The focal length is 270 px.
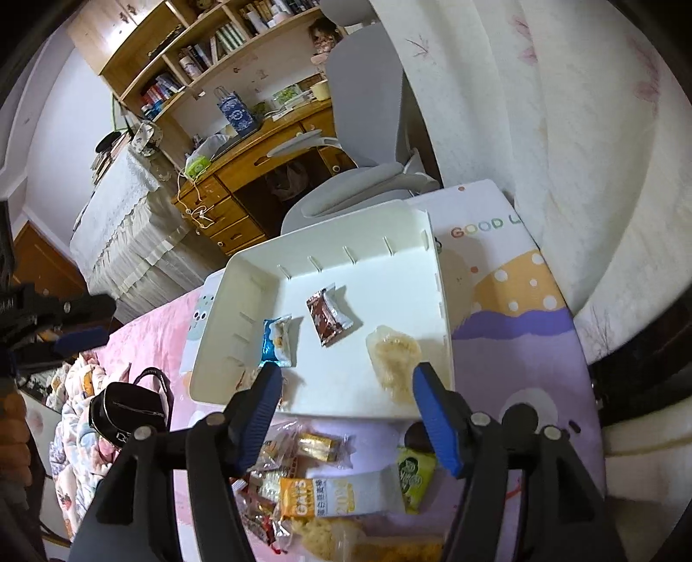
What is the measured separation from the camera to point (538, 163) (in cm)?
19.1

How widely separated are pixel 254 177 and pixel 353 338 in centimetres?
110.2

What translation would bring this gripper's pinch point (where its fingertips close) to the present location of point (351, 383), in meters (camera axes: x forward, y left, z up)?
(0.174, -0.004, -0.066)

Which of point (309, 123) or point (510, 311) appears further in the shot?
point (309, 123)

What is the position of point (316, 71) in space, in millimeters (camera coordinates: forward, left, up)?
(1065, 172, 1256)

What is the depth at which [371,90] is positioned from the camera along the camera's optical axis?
1.697ft

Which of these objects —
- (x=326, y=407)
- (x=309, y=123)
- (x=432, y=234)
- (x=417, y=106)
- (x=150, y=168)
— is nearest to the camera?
(x=432, y=234)

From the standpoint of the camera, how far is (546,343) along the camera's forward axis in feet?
0.74

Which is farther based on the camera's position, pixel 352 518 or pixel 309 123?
pixel 309 123

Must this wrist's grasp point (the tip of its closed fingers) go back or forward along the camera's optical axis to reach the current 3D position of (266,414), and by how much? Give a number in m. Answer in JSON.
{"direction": "back", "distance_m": 0.039}

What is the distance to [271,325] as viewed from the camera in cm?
37.6

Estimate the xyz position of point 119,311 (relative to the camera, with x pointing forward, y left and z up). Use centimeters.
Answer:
(168.1, 199.6, -11.8)

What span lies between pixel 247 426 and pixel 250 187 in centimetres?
151.8

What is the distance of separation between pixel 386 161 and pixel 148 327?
1.12 m

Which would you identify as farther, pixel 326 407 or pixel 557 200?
pixel 326 407

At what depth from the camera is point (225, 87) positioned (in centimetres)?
106.7

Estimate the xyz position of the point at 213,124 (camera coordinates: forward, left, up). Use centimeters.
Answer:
(125.2, 84.5, 109.2)

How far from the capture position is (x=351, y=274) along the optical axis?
0.39 meters

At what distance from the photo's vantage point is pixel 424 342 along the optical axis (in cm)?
29.1

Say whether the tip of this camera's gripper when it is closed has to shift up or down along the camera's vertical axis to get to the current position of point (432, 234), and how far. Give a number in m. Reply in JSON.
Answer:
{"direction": "up", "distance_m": 0.102}

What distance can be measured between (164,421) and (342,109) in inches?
45.03

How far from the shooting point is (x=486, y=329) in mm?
267

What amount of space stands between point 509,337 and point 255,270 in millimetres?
390

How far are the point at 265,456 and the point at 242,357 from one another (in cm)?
17.2

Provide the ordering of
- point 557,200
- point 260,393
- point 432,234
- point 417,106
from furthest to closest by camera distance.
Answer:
point 417,106 > point 432,234 > point 557,200 > point 260,393

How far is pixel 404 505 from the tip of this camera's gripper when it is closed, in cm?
17.7

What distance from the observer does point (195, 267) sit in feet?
4.66
